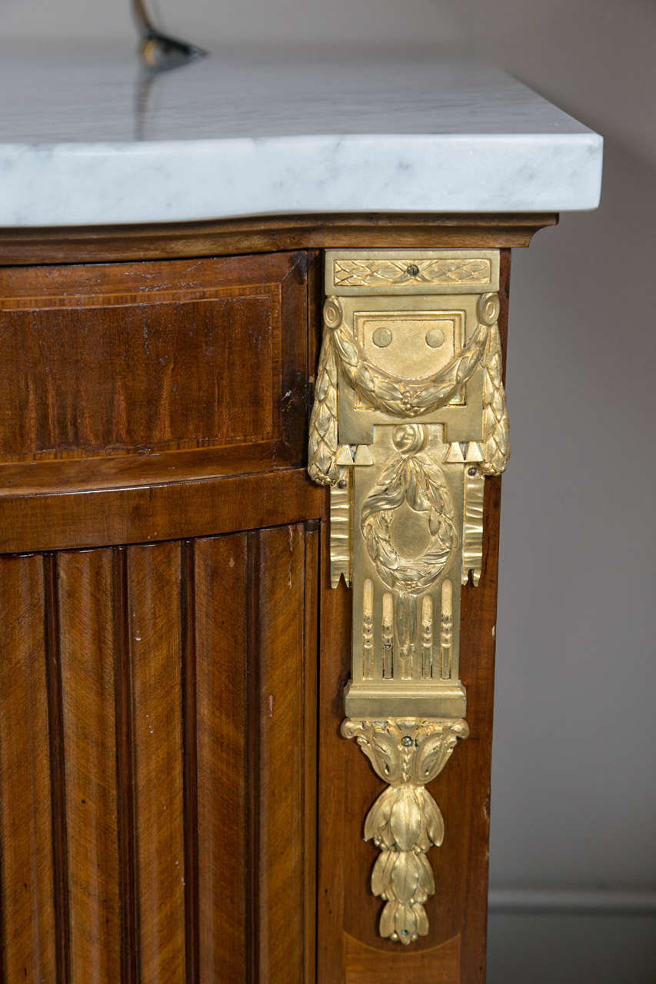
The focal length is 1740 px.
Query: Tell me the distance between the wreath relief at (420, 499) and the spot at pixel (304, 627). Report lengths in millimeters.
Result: 92
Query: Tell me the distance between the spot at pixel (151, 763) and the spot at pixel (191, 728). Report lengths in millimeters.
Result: 27
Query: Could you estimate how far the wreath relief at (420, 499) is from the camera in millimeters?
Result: 881
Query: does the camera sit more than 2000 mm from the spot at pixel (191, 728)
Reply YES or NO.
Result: NO
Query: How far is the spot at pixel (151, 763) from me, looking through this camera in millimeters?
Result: 897
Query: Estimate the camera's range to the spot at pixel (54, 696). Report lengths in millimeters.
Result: 880
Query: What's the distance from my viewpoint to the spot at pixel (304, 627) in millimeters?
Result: 904
